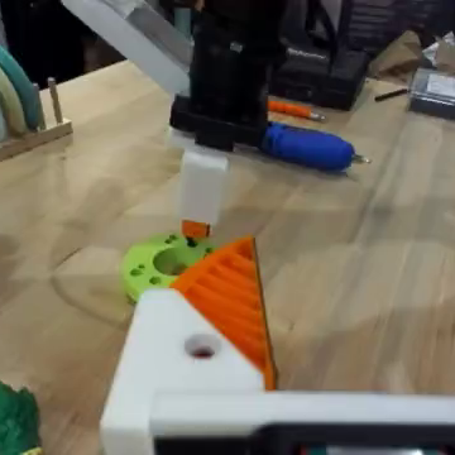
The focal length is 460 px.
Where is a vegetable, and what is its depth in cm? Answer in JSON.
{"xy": [10, 418], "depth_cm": 26.7}
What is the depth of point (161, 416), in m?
0.100
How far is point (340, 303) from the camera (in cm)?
40.4
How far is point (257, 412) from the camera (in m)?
0.099
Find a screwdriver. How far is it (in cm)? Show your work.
Position in the image: (309, 147)
Edge pixels: (312, 167), (321, 131)
Size in the image = √((321 - 312)² + (167 - 131)²) = 37 px
Real size ≈ 4.6 cm
Distance from the camera = focal length · real size / size in the image = 460 · 4.6 / 37 = 57.2 cm
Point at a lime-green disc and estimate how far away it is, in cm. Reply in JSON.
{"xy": [162, 263], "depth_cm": 41.0}
